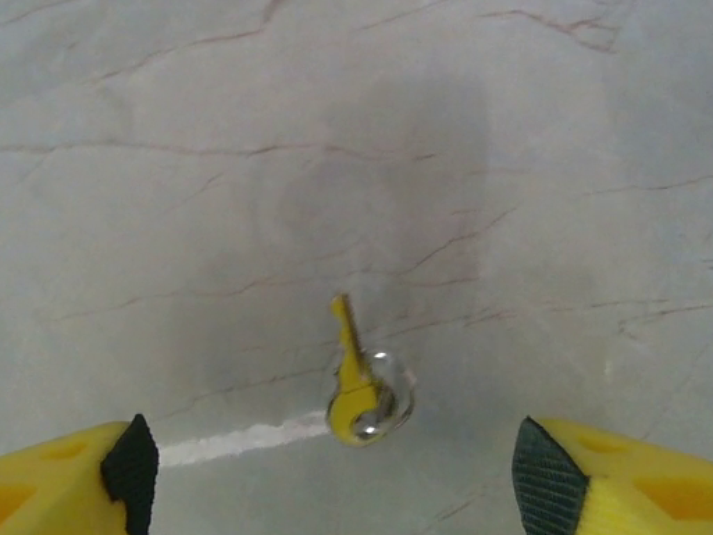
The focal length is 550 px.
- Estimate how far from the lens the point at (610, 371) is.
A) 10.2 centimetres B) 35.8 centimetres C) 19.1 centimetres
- A)
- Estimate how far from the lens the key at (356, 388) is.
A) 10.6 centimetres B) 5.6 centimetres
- A)
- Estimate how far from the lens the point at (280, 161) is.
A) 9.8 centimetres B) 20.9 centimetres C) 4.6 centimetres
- A)
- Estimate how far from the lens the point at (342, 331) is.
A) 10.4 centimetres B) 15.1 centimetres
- A)
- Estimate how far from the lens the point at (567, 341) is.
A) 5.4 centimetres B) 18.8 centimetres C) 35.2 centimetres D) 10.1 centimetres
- D)
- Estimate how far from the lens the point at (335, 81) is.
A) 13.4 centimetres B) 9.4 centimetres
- B)
